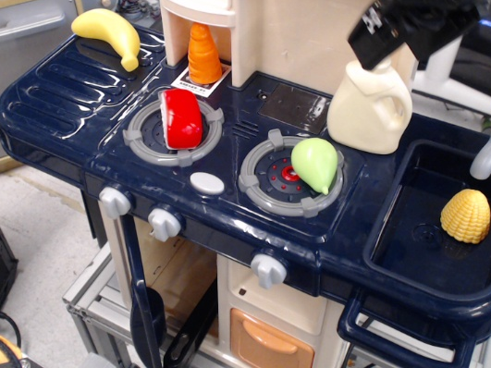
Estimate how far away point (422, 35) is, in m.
0.385
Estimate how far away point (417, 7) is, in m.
0.329
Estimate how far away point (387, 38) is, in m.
0.324
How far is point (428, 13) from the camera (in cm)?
33.1
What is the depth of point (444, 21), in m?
0.372
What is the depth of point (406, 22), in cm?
31.2
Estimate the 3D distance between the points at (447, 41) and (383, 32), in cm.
7.0
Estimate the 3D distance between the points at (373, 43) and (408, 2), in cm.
5.1
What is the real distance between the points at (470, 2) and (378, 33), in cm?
5.4
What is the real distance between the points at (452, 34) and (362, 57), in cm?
6.4
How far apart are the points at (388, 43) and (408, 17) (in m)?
0.018
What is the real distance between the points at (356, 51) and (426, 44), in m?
0.060
